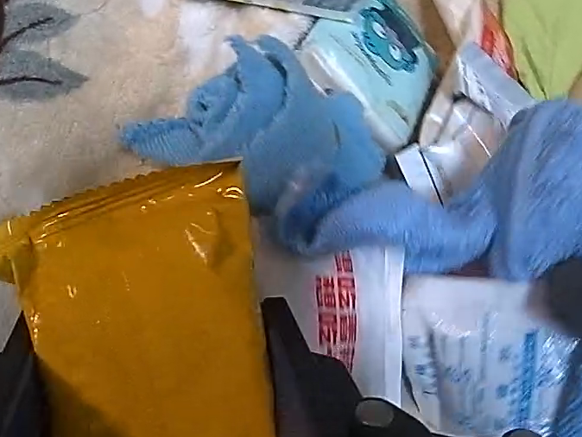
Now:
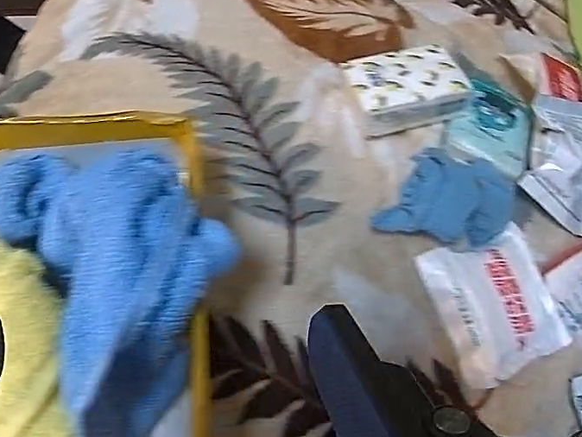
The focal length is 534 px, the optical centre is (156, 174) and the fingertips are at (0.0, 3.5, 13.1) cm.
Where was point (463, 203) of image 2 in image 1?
[298, 153]
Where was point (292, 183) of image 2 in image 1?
[18, 20]
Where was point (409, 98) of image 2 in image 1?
out of view
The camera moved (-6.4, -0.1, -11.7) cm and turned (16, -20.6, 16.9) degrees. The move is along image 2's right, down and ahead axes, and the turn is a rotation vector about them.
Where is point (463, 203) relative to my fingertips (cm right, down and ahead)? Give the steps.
Match in image 1: (298, 153)
Lens distortion: too large to triangulate
Estimated depth ≈ 22.9 cm
Right of the camera ≈ 15.0 cm
Down from the camera ≈ 1.4 cm
Offset = (right, down, depth) - fingertips = (15.0, 1.4, 22.9) - (0.0, 3.5, 13.1) = (15.0, -2.1, 9.8) cm
Between the fingers? no
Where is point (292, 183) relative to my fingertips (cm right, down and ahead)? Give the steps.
Match in image 1: (18, 20)
Lens distortion: too large to triangulate
Estimated depth ≈ 28.8 cm
Right of the camera ≈ 7.5 cm
Down from the camera ≈ 0.5 cm
Offset = (right, down, depth) - fingertips = (7.5, 0.5, 28.8) - (0.0, 3.5, 13.1) = (7.5, -3.0, 15.7) cm
Between the fingers? no
